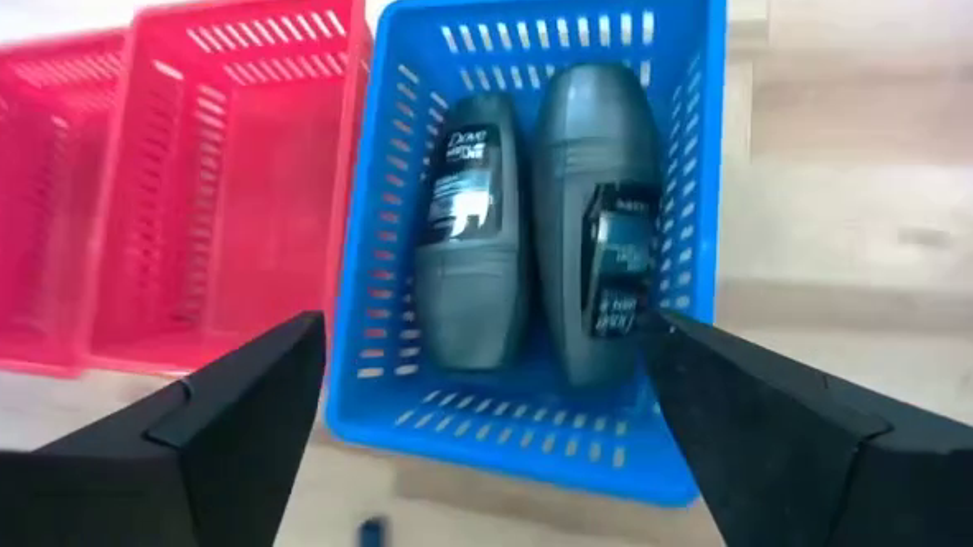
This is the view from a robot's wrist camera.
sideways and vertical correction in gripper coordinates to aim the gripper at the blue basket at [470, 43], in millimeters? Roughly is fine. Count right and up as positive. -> -2, 57
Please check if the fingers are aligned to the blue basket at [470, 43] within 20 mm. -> No.
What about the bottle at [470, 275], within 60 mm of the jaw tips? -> No.
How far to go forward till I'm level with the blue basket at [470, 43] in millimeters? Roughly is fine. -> 113
